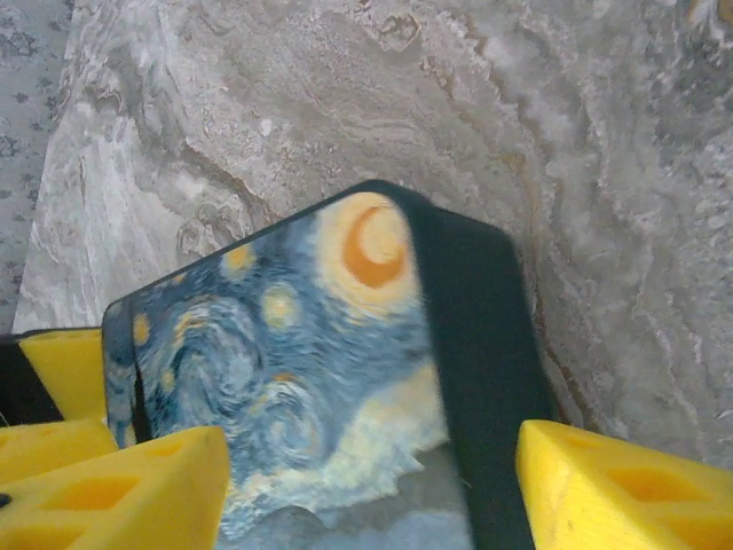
Prompt: distance from camera to pixel <573, 80>?
A. 155 mm
B. 283 mm
Response: A

Prompt: Pixel <60, 516> to pixel <5, 126>, how far?
A. 590 mm
B. 902 mm
Response: A

Prompt: Work out how far pixel <676, 367> is from the camera's viewpoint.
A. 249 mm
B. 71 mm
C. 133 mm
D. 38 mm
Response: C

Prompt: How much greater is the camera distance to pixel <5, 126> than to pixel <431, 505>?
A. 635 mm
B. 389 mm
Response: B

Prompt: Depth-wise, which is further back, pixel <544, 70> or pixel <60, 516>?
A. pixel <544, 70>
B. pixel <60, 516>
Response: A

